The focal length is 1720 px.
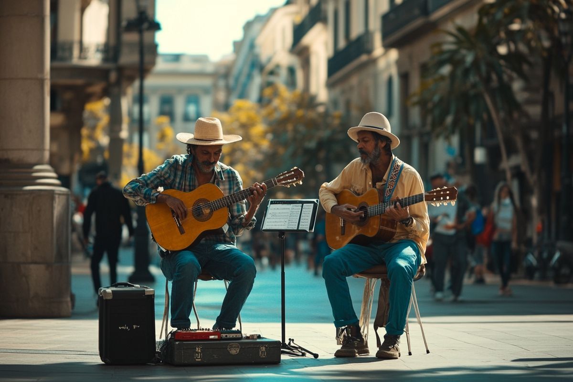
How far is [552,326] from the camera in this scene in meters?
17.7

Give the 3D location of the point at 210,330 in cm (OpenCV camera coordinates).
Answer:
(-57, 104, 1282)

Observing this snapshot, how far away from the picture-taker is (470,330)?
56.1ft

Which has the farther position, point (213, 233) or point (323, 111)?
point (323, 111)

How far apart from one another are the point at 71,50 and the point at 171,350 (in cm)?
4003

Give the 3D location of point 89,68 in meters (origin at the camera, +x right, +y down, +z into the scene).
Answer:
(-5.91, -3.68, 51.40)

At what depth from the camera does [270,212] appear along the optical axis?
1431 centimetres

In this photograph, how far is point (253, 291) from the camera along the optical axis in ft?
94.3

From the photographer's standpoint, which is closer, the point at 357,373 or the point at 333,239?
the point at 357,373

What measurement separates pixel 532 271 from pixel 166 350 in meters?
20.5

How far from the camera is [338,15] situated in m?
77.3

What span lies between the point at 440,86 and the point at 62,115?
2282cm

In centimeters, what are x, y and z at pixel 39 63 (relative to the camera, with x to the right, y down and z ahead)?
(-277, -144, 1929)

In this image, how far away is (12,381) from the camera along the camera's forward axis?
11.2 metres

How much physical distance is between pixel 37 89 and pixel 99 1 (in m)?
45.0

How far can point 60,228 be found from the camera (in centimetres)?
1924

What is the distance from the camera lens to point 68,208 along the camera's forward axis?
19.4 metres

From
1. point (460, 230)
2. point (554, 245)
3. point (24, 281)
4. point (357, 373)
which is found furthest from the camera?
point (554, 245)

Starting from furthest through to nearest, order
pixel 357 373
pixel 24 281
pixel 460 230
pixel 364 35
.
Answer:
pixel 364 35 → pixel 460 230 → pixel 24 281 → pixel 357 373

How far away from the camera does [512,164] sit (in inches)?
1776

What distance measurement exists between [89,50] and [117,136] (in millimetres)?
2860

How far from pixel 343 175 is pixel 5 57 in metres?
6.17

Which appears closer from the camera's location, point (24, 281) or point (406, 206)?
point (406, 206)
